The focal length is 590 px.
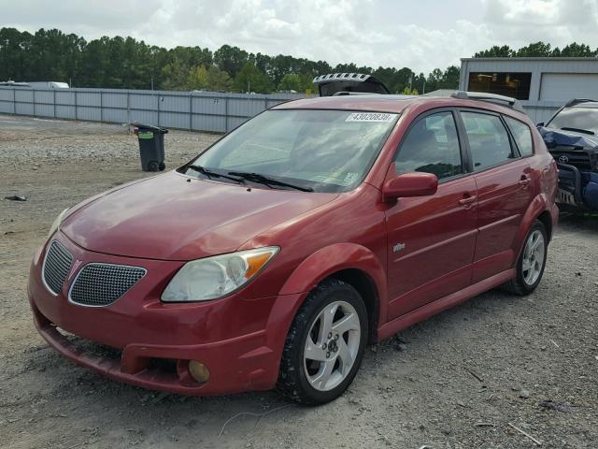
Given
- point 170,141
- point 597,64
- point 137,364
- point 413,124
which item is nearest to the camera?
point 137,364

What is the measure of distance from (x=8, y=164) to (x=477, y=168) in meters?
12.9

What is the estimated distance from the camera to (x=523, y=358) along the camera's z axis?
13.4 ft

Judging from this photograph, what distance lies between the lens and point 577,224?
899 cm

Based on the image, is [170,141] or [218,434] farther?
[170,141]

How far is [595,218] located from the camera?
962 cm

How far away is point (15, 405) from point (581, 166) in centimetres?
782

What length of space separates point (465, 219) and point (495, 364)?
1016 mm

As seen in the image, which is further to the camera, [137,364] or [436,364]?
[436,364]

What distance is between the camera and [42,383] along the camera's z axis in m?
3.48

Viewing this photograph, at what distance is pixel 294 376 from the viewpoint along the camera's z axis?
122 inches

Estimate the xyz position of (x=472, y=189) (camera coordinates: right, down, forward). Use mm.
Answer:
(1266, -256, 4344)

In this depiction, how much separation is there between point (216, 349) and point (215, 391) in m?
0.23

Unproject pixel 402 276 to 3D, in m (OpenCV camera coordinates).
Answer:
(0.65, 0.33, 3.76)

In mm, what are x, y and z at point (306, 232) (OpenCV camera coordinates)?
(37, 42, 3152)

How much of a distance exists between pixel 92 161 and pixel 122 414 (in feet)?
43.9

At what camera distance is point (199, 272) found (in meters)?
2.88

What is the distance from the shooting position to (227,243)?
9.72 feet

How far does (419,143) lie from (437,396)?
166cm

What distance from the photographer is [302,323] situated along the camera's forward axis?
121 inches

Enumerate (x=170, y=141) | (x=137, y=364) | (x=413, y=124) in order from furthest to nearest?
1. (x=170, y=141)
2. (x=413, y=124)
3. (x=137, y=364)

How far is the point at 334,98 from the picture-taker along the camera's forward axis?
463 cm

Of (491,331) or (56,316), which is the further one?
(491,331)
